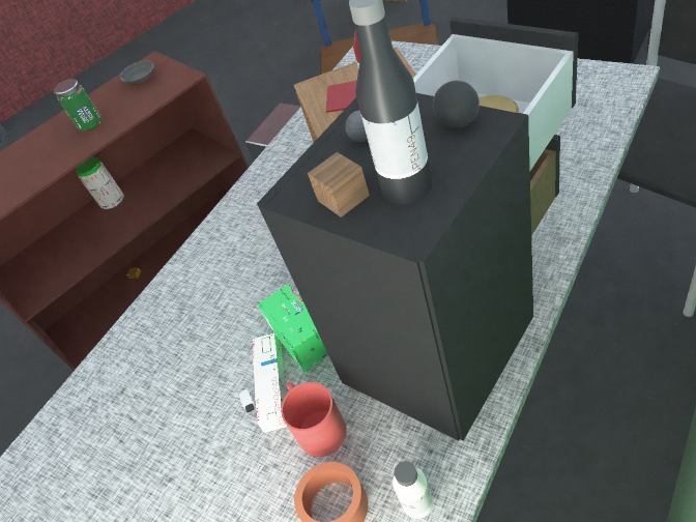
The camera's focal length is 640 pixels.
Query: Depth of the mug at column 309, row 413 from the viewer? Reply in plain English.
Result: The mug at column 309, row 413 lies at roughly 1054 mm from the camera.
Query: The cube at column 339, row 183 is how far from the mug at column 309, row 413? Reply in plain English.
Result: The vector from the mug at column 309, row 413 to the cube at column 339, row 183 has a length of 490 mm.
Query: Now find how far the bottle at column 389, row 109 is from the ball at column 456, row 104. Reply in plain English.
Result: Measured point to point, the ball at column 456, row 104 and the bottle at column 389, row 109 are 153 mm apart.
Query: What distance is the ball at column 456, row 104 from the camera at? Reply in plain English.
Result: The range from the camera to the ball at column 456, row 104 is 747 mm.
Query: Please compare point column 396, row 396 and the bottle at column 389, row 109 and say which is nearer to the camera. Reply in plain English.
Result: Weighing point column 396, row 396 against the bottle at column 389, row 109 for camera distance, the nearer is the bottle at column 389, row 109.
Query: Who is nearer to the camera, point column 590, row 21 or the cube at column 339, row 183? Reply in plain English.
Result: Of point column 590, row 21 and the cube at column 339, row 183, the camera is closer to the cube at column 339, row 183.
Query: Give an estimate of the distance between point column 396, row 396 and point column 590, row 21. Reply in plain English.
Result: The distance separating point column 396, row 396 and point column 590, row 21 is roughly 2168 mm.
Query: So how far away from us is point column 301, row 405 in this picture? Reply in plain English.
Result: Point column 301, row 405 sits 1029 mm from the camera.
